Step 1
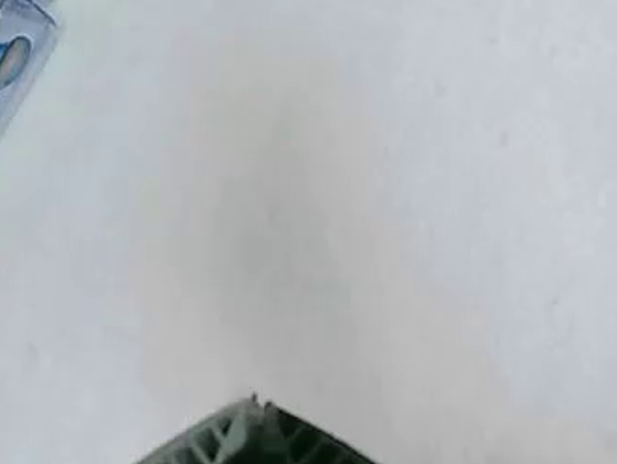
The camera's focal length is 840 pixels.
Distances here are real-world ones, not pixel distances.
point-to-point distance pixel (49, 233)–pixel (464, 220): 8.2 inches.
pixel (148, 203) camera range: 15.7 inches.
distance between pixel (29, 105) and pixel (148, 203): 4.3 inches.
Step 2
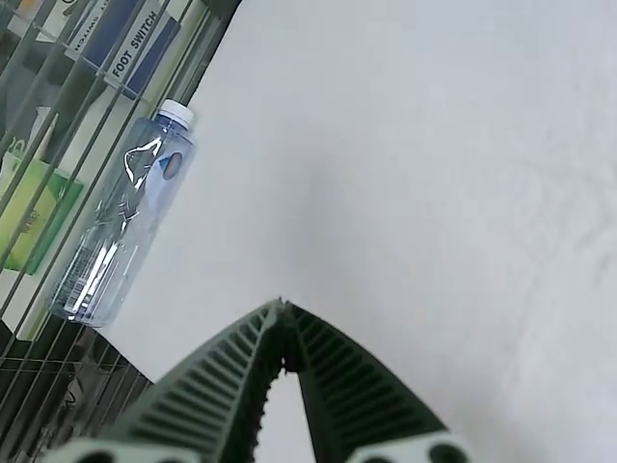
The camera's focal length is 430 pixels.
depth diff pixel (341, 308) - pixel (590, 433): 3.6 inches.
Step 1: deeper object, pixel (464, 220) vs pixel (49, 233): Pixel (49, 233).
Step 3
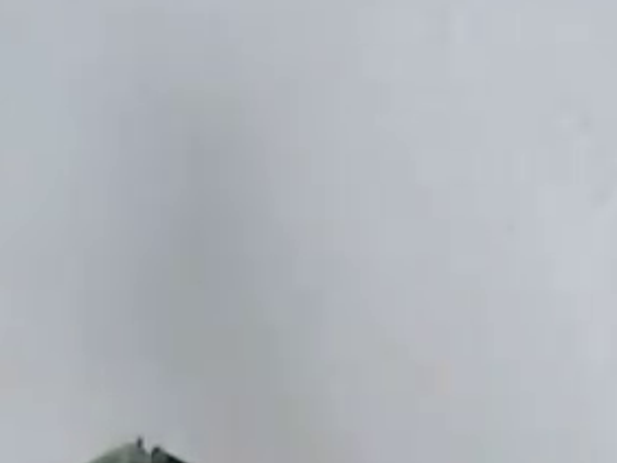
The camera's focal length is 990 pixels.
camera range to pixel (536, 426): 11.3 inches.
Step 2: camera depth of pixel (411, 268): 12.0 inches.
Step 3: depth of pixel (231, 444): 12.6 inches.
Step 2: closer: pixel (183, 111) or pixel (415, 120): Pixel (415, 120).
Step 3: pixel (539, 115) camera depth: 12.5 inches.
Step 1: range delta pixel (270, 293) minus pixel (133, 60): -3.2 inches.
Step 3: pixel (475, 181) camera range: 12.6 inches.
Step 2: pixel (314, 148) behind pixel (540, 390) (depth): 5.4 inches.
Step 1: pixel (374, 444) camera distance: 12.3 inches.
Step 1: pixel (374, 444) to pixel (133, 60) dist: 9.3 inches.
